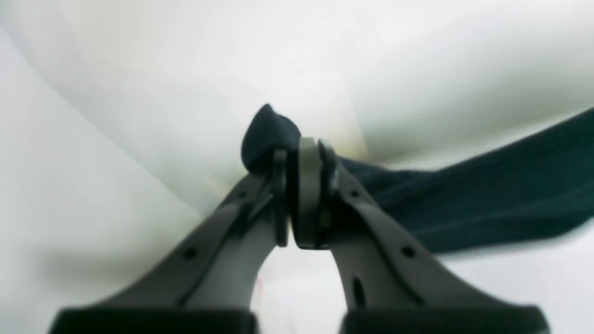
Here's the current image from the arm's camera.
If I drew a straight line from the surface at (x=525, y=273) to the surface at (x=319, y=224), how long would it be? Answer in a sentence.
=> The Euclidean distance from the surface at (x=525, y=273) to the surface at (x=319, y=224) measures 49.9 cm.
the surface at (x=370, y=293) further than 10 cm from cam
True or false?
=> False.
How far does the surface at (x=539, y=298) lie from the point of view of this shot? Answer in a sentence.
=> The distance between the lens and the surface at (x=539, y=298) is 38.5 cm.
